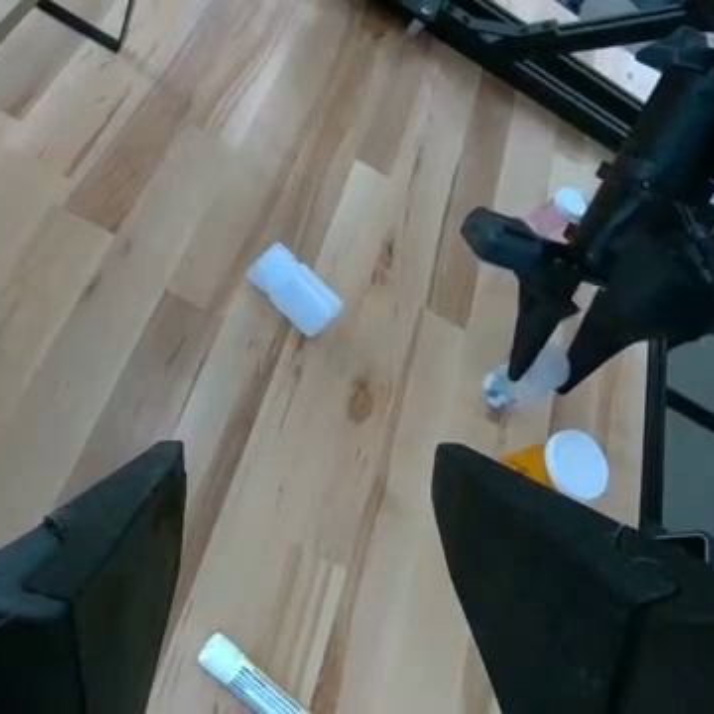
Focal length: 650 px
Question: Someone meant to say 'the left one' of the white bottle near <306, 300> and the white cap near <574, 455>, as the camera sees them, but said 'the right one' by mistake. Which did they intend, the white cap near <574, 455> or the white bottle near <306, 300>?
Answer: The white bottle.

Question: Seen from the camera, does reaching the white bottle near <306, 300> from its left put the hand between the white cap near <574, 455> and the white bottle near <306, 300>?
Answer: No.

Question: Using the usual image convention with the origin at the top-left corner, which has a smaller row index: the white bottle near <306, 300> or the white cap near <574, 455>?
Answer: The white bottle.

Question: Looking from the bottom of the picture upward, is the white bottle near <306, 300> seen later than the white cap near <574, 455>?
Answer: Yes.

